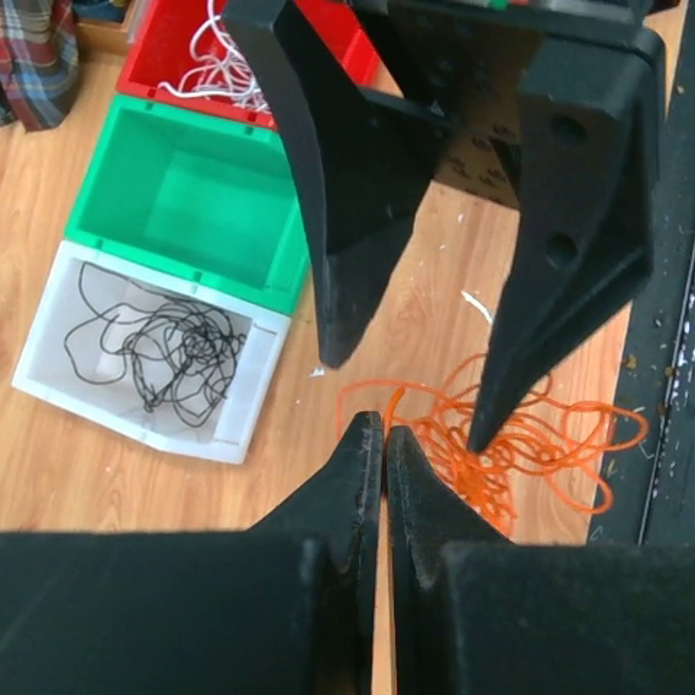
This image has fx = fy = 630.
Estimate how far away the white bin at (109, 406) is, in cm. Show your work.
Physical size ≈ 18.7 cm
Opposite edges: (35, 318), (264, 396)
Size in pixels = √((264 − 35)² + (396 − 318)²) = 242 px
Distance from the camera = focal length × physical size / size in pixels = 630 × 18.7 / 242 = 48.7 cm
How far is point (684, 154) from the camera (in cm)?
46.2
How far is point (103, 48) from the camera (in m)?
0.567
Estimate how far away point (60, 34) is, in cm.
52.0
